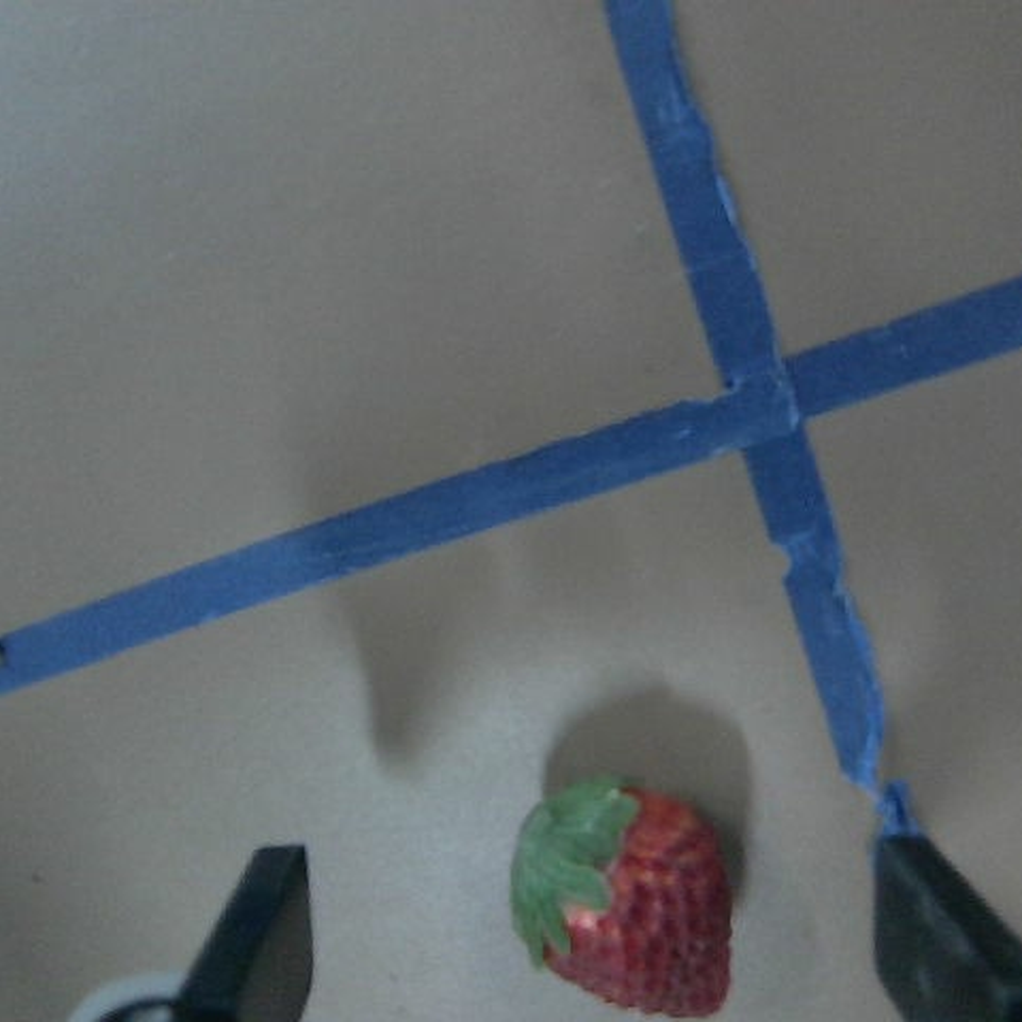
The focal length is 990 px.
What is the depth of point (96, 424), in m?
0.166
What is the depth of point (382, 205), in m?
0.153
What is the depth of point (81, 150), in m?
0.160
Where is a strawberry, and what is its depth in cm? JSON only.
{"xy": [620, 874], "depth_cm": 14.1}
